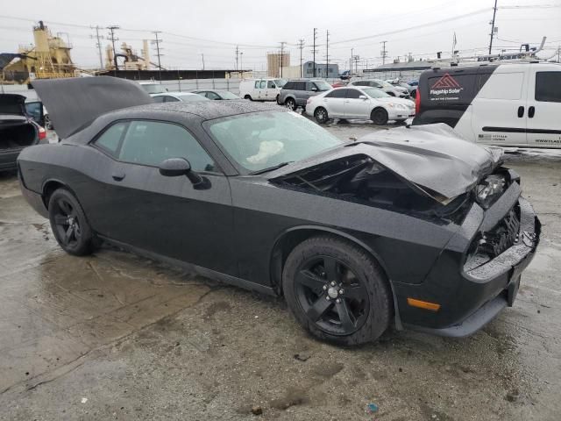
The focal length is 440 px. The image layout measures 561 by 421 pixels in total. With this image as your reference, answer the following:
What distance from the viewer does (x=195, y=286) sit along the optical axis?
3.70 meters

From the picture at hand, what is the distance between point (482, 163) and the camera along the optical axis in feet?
9.23

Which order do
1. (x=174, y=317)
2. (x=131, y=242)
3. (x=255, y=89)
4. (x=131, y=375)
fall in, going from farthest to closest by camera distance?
(x=255, y=89), (x=131, y=242), (x=174, y=317), (x=131, y=375)

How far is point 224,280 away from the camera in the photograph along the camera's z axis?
3.24 m

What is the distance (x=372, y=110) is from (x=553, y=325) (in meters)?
13.5

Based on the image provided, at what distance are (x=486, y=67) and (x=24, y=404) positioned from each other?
890 cm

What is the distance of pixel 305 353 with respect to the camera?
8.93 ft

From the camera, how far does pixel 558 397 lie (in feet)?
7.47

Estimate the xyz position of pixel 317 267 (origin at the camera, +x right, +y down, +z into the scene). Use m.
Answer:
(0.24, 0.36, 2.78)

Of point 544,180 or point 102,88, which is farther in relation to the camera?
point 544,180

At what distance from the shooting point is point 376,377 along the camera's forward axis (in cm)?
249

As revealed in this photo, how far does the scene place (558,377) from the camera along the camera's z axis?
2434 millimetres

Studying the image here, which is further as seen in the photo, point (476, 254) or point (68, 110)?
point (68, 110)

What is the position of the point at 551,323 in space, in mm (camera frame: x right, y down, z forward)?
(1833, 761, 2975)

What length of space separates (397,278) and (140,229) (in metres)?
2.19

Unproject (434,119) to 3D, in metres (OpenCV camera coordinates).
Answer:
(3.15, -1.86, 9.02)

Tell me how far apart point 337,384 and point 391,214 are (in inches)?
38.9

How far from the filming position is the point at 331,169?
281 cm

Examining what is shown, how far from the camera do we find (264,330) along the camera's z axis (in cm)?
300

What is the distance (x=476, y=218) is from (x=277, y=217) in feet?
3.81

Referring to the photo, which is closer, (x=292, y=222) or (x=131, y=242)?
(x=292, y=222)

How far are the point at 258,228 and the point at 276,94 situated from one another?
82.1ft

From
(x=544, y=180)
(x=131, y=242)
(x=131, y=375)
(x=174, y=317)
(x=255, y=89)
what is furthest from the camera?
(x=255, y=89)
